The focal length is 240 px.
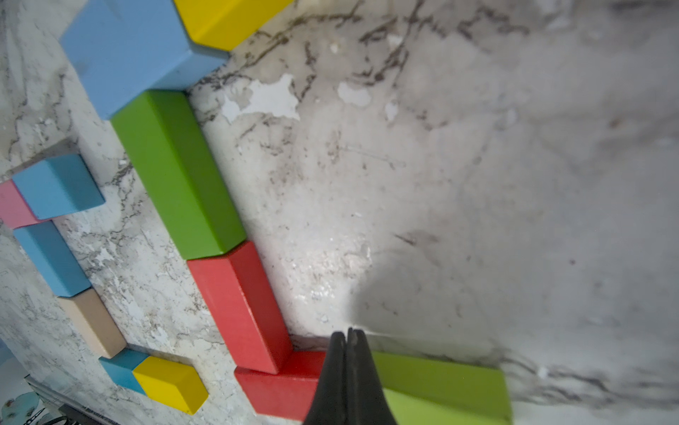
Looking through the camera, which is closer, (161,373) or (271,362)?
(271,362)

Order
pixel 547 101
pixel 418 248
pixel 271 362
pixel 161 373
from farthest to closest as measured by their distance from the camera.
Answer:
pixel 161 373, pixel 271 362, pixel 418 248, pixel 547 101

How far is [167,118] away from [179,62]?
0.023 metres

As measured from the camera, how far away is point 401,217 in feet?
0.260

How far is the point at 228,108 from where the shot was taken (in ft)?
0.291

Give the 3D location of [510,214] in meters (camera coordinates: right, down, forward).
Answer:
(0.048, 0.001, 0.067)

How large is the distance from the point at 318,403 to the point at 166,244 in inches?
4.88

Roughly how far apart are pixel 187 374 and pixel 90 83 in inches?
7.22

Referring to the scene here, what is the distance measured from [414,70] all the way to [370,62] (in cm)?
1.2

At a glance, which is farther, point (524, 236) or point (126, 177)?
point (126, 177)

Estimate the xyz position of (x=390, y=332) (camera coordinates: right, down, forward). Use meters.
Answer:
(0.021, 0.046, 0.098)

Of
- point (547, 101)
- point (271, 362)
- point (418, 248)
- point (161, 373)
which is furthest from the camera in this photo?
point (161, 373)

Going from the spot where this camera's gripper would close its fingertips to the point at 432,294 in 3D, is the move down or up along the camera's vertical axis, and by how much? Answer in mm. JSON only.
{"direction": "up", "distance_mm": 23}

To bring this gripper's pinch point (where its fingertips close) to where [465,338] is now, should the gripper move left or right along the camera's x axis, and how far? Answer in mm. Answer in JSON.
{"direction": "right", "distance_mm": 44}

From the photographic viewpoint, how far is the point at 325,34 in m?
0.068

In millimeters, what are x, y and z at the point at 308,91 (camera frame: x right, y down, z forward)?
(-10, -35, 76)

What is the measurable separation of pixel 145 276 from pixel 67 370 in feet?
1.237

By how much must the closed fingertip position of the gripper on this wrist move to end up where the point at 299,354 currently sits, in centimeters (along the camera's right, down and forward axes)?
(-2.2, 1.8, 2.6)

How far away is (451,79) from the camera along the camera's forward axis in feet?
0.201

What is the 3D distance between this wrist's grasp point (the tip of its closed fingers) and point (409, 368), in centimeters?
2.7

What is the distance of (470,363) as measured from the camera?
89 millimetres

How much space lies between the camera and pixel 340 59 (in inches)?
2.71

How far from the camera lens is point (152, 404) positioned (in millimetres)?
260

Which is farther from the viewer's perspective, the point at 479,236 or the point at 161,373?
the point at 161,373

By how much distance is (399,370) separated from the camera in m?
0.093

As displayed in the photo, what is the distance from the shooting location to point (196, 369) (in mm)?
183

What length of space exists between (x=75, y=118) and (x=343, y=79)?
0.153 metres
